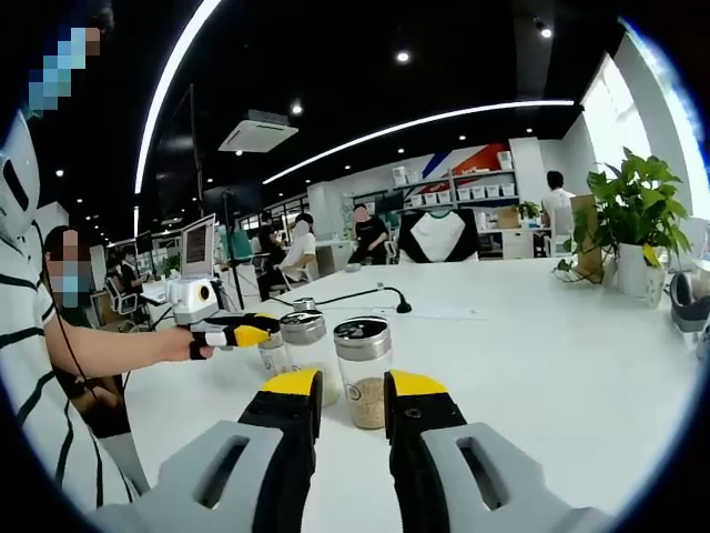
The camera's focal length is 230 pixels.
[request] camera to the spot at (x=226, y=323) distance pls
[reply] around 0.312 m
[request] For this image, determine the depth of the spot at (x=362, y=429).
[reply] around 0.215 m
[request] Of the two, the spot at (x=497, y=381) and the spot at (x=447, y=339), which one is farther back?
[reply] the spot at (x=447, y=339)
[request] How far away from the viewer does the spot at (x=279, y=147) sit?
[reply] around 3.903 m
